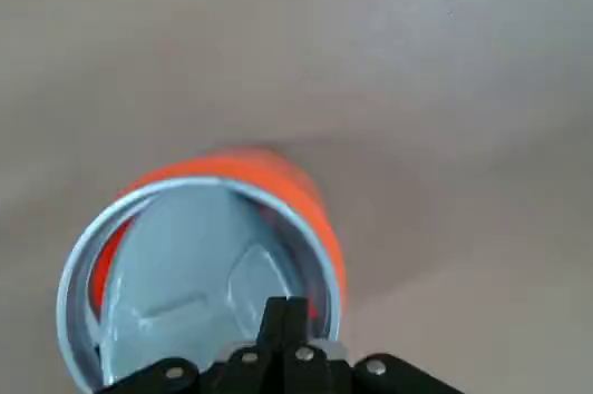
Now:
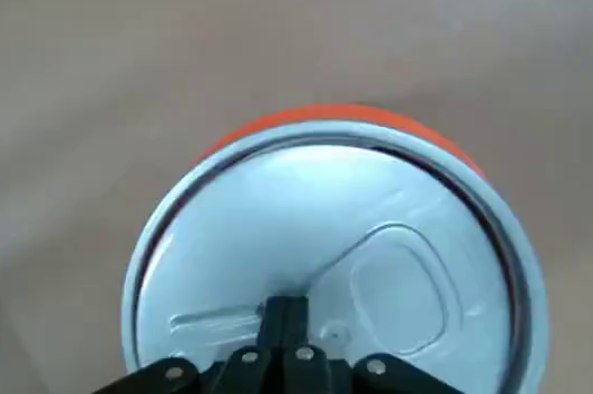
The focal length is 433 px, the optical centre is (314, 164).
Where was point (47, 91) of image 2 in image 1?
[3, 112]
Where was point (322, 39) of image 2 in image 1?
[240, 83]
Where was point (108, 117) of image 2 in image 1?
[57, 136]
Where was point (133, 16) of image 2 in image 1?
[83, 53]
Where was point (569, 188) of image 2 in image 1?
[428, 208]
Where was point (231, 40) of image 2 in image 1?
[165, 79]
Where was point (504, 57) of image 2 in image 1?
[382, 105]
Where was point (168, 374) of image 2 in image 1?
on the gripper
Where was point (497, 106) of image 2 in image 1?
[376, 142]
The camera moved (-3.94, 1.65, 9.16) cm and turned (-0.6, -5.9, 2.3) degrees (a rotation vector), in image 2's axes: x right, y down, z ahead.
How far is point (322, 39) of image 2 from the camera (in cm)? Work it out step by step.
In image 1: (240, 83)
Lens distortion: small
Without the rotation = (240, 83) rotated by (0.6, 5.9, -2.3) degrees = (282, 81)
Disparity in y = 81 - 39 = 42 px
Pixels from centre = 81 - 164 = -83 px
Depth = (focal length × move down - pixels from centre × move ahead) / disparity = (433 × 1.65 - (-83) × 9.16) / 42 = (714.45 - (-760.28)) / 42 = 1474.73 / 42 = 35.1 cm
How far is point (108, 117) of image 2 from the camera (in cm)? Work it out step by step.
In image 1: (57, 136)
Lens distortion: small
Without the rotation = (57, 136) rotated by (0.6, 5.9, -2.3) degrees = (113, 142)
Disparity in y = 142 - 117 = 25 px
Pixels from centre = 142 - 164 = -22 px
Depth = (focal length × move down - pixels from centre × move ahead) / disparity = (433 × 1.65 - (-22) × 9.16) / 25 = (714.45 - (-201.52)) / 25 = 915.97 / 25 = 36.6 cm
